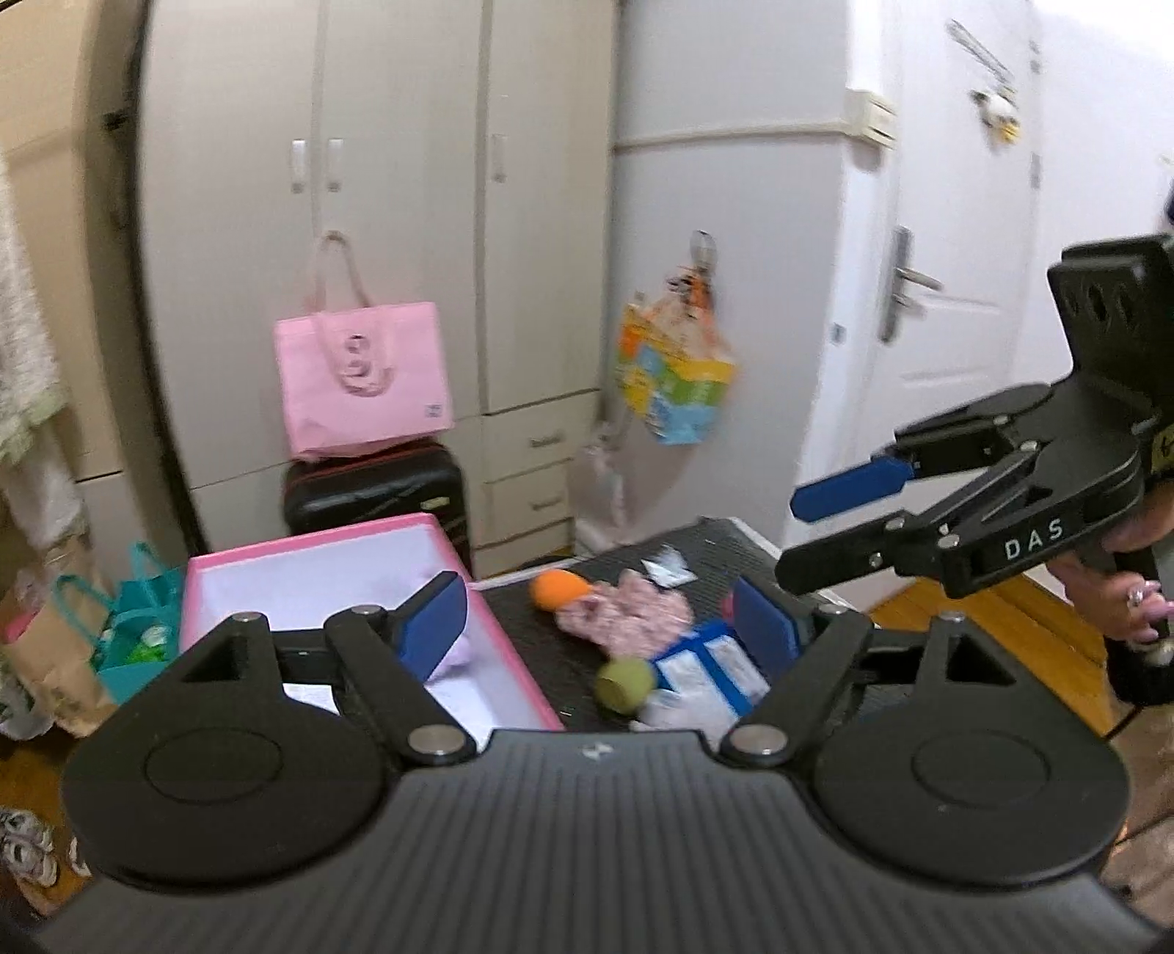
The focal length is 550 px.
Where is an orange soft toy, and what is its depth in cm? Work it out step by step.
Pixel: (561, 589)
Edges: (533, 601), (580, 576)
Size in the image = √((580 - 533)² + (601 - 576)²) = 53 px
Physical size ≈ 4.8 cm
Distance = focal length × physical size / size in the image = 550 × 4.8 / 53 = 49.8 cm
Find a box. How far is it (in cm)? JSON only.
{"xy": [308, 558], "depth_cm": 38.7}
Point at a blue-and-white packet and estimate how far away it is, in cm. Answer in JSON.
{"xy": [704, 676], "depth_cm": 40.8}
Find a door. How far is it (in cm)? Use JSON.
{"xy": [946, 309], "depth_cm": 100.5}
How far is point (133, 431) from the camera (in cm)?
91.5
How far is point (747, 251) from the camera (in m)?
0.965
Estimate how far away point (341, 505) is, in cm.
90.7
